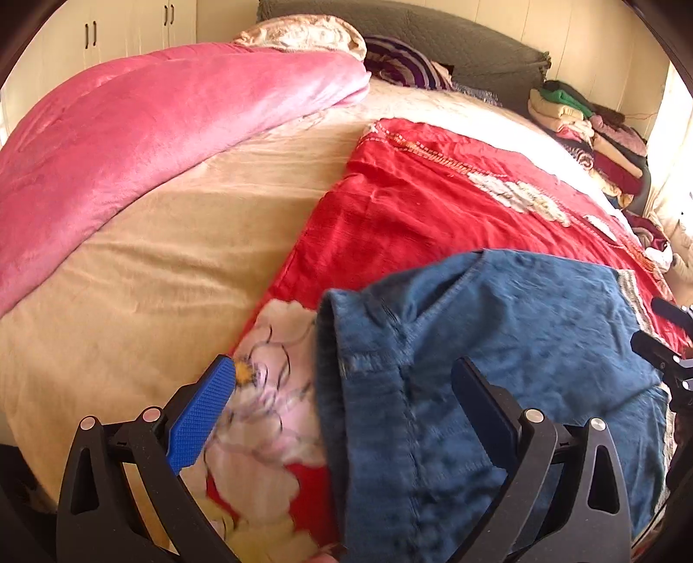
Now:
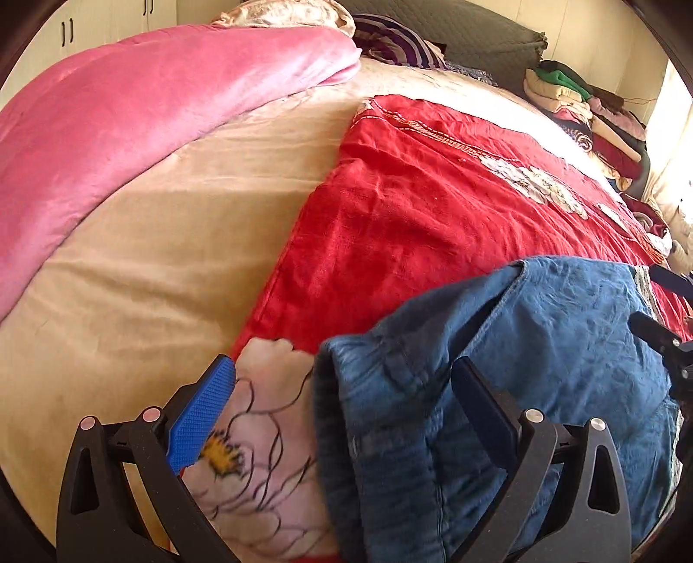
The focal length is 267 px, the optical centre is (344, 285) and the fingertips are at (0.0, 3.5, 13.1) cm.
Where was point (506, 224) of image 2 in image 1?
[479, 226]
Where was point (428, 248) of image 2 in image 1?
[409, 240]
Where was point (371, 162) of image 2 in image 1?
[370, 176]
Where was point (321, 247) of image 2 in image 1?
[327, 236]
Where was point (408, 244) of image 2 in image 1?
[393, 237]
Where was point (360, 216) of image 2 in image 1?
[357, 214]
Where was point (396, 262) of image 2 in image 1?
[384, 249]
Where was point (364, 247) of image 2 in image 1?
[359, 238]
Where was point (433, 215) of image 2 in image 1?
[414, 216]
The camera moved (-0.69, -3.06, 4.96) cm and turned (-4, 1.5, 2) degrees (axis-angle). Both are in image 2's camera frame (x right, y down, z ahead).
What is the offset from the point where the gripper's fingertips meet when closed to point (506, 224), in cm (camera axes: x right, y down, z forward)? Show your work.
Match in image 1: (479, 226)
Lens distortion: too large to triangulate
Depth ≈ 18.5 cm
Right of the camera ≈ 13.3 cm
Down from the camera ≈ -4.9 cm
From the fingertips = (right, down, depth) − fingertips = (13.3, -4.9, 18.5) − (0.0, 3.5, 13.1) = (13.3, -8.4, 5.4) cm
Between the fingers? no
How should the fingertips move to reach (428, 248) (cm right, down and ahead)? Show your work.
Match in image 1: (409, 240)
Lens distortion: small
Without the rotation = (409, 240) rotated by (4, -1.5, -2) degrees = (401, 219)
Shift in y = 219 − 248 = -29 px
Pixels from centre = 219 − 285 = -66 px
Depth = (focal length × move down − pixels from centre × move ahead) ÷ shift = (267 × (-3.06) − (-66) × 4.96) ÷ (-29) = (-817.02 − (-327.36)) ÷ (-29) = -489.66 ÷ (-29) = 16.9 cm
Right of the camera ≈ 5.6 cm
Down from the camera ≈ -2.4 cm
From the fingertips = (right, down, depth) − fingertips = (5.6, -2.4, 16.9) − (0.0, 3.5, 13.1) = (5.6, -5.9, 3.8) cm
Between the fingers? no
